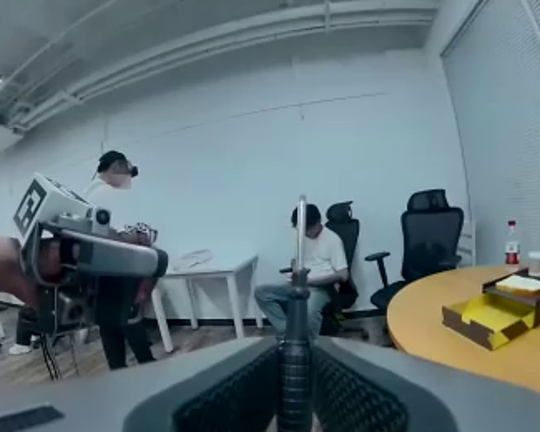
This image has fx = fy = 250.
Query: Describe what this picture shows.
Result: A gripper holds a tool with a thin metal shaft in a white-walled room, with people, office chairs and tables in the background.
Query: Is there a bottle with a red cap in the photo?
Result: Yes, there is a bottle with a red cap.
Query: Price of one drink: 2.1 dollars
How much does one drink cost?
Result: One drink costs 2.1 dollars.
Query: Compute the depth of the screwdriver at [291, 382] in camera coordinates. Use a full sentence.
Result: The screwdriver at [291, 382] has a depth from the camera of 0.10 m.
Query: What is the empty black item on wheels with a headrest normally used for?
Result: Sitting on
